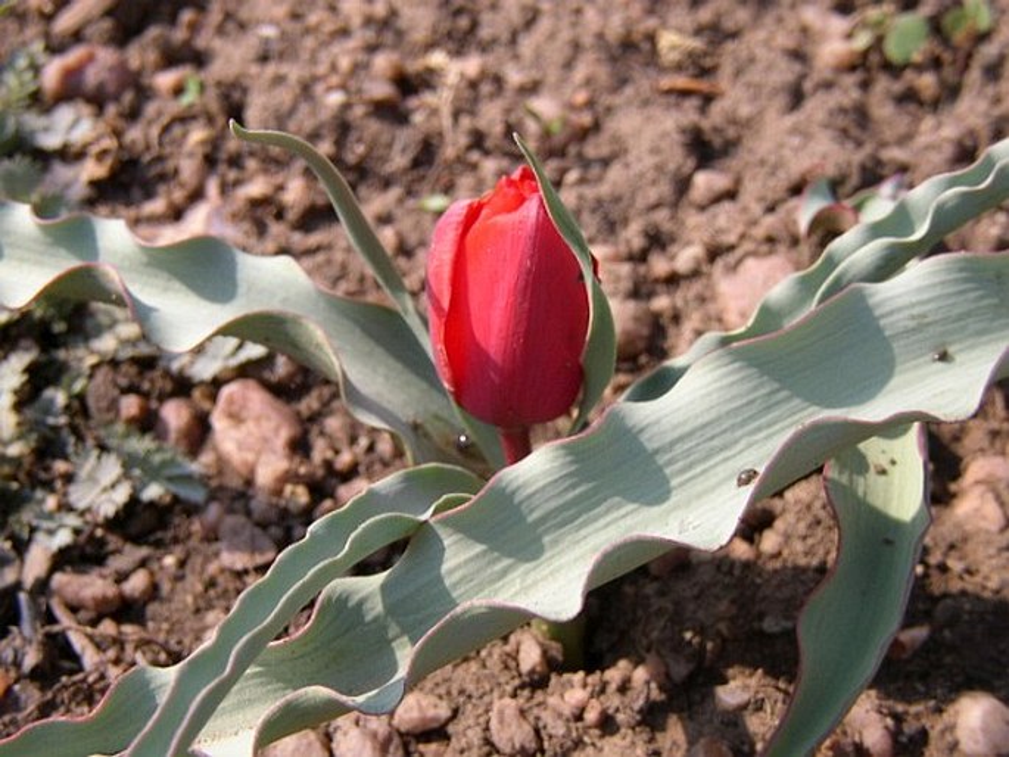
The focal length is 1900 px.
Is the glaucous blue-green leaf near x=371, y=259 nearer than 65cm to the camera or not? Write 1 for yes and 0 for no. 1
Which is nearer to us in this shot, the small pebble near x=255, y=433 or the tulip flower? the tulip flower
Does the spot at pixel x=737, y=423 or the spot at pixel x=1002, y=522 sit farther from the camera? the spot at pixel x=1002, y=522
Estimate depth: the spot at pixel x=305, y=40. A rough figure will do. roughly 48cm
